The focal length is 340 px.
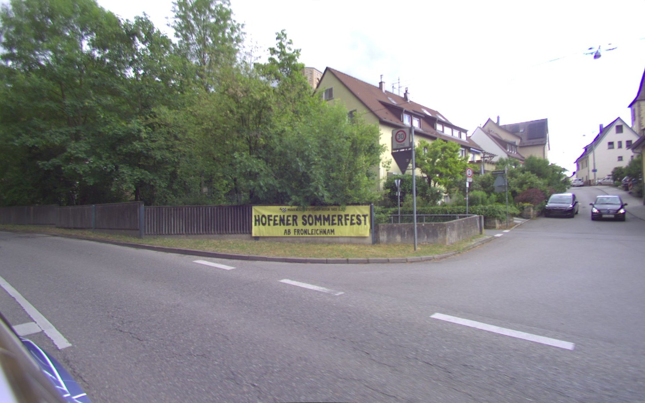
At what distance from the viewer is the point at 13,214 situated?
19075 millimetres

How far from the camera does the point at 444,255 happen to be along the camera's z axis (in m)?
9.29

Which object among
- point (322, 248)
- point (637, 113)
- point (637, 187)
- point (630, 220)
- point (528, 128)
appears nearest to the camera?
point (322, 248)

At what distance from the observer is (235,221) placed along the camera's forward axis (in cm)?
1141

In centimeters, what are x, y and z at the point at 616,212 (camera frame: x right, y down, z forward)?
(1935, 74, 2166)

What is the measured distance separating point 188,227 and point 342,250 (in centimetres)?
564

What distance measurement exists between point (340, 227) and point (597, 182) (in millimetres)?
66283

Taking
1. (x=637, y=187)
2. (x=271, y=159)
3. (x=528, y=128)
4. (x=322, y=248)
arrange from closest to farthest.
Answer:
1. (x=322, y=248)
2. (x=271, y=159)
3. (x=637, y=187)
4. (x=528, y=128)

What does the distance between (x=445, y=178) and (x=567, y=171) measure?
58.1 feet

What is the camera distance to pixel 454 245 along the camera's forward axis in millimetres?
11790

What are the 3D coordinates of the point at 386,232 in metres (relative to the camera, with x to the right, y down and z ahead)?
(2.30, 1.06, 11.24)

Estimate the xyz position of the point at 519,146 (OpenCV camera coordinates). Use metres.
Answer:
(32.71, -8.50, 54.27)

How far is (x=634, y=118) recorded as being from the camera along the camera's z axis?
7555cm

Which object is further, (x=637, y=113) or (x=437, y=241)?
(x=637, y=113)

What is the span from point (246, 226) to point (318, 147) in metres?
3.81

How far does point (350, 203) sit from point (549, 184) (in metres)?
29.2

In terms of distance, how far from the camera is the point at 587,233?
16.6m

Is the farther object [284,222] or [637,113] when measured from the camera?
[637,113]

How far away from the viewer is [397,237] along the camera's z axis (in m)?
11.3

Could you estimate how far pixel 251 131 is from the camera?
1160 centimetres

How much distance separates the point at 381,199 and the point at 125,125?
1178 cm

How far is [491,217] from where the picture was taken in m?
19.2

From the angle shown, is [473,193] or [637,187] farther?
[637,187]
